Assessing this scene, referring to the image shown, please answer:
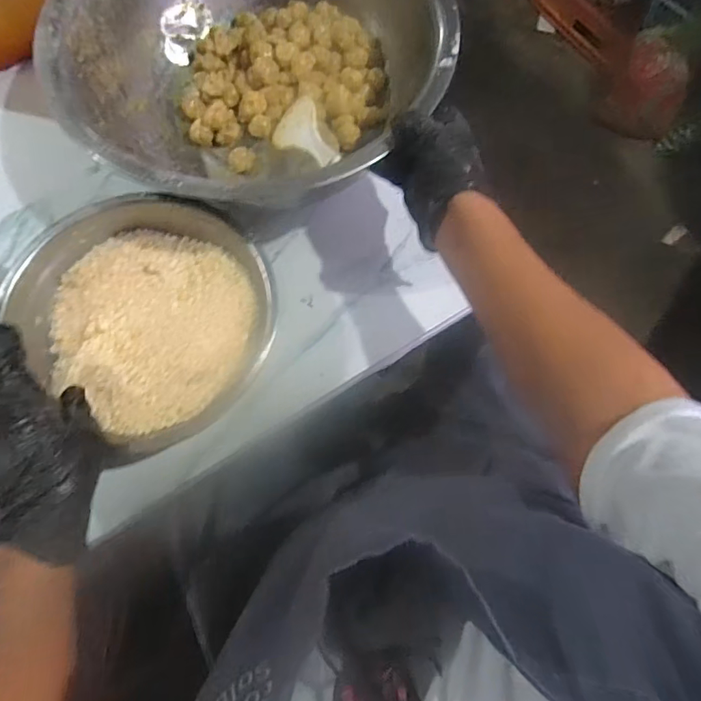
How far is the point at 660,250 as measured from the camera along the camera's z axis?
134.5 centimetres

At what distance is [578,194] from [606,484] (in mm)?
1533

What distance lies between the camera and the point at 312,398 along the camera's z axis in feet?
1.552

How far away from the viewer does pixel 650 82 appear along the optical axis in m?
1.222

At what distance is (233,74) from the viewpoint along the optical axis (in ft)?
1.833

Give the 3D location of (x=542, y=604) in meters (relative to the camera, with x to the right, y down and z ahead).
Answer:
(0.074, 0.097, 0.195)

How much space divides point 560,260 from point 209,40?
1454mm

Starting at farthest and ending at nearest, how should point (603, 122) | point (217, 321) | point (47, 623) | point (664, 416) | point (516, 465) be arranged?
point (603, 122)
point (217, 321)
point (516, 465)
point (47, 623)
point (664, 416)

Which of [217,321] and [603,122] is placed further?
[603,122]

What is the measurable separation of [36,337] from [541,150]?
1674mm

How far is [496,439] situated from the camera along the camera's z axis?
0.445 metres

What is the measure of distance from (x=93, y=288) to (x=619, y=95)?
1.505 metres

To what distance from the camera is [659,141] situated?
131.3cm

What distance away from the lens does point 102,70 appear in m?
0.500

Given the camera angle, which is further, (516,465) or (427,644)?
(516,465)

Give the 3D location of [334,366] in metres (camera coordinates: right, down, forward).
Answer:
(-0.016, 0.014, 0.478)

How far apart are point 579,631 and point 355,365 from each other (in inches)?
12.44

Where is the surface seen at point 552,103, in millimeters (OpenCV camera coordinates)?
(673, -827, 1543)

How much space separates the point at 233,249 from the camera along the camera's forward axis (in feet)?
1.577

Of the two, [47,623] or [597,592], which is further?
[47,623]

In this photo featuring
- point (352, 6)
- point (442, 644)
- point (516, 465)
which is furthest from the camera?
point (352, 6)

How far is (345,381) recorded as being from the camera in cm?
47.5

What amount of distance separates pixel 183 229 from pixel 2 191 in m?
0.249
